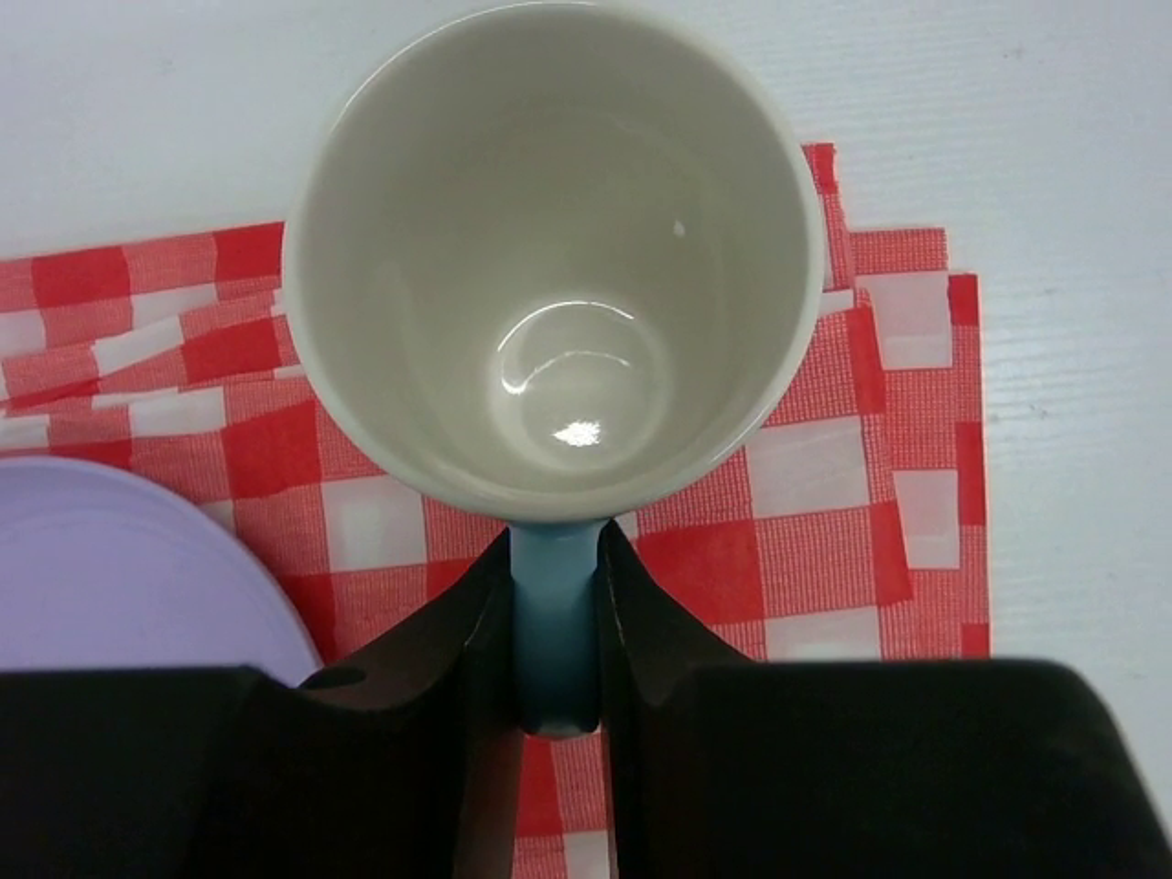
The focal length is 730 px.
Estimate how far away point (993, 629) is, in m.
0.204
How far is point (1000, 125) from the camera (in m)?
0.211
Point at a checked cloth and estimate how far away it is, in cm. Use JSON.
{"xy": [806, 497], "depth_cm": 20.0}
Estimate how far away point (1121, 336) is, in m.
0.204
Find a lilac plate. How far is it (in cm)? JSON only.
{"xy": [129, 570], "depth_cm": 22.5}
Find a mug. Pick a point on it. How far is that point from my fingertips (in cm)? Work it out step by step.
Where the fingertips would meet: at (564, 538), depth ≈ 14.9 cm
Mug: at (552, 275), depth ≈ 15.9 cm
Forward = object depth − fingertip depth = 15.9 − 14.9 = 1.0 cm
Right of the fingertips ≈ -0.3 cm
Down from the fingertips ≈ -5.6 cm
Straight-line distance = √(forward² + right² + down²) = √(1.0² + (-0.3)² + (-5.6)²) = 5.7 cm
